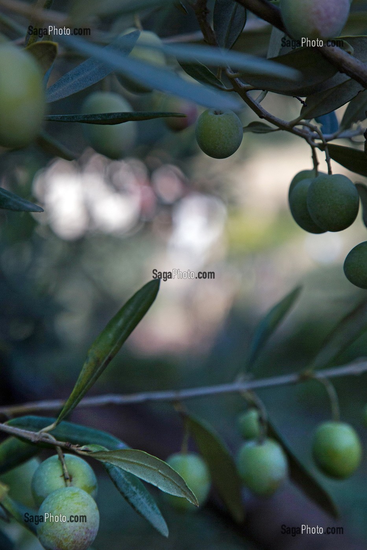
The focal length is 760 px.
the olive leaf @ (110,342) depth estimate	23.8 cm
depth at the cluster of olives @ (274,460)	30.5 cm
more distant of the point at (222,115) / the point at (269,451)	The point at (269,451)
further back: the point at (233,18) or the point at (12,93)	The point at (233,18)
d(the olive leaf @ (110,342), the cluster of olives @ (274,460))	10.5 cm
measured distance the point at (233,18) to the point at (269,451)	17.6 cm
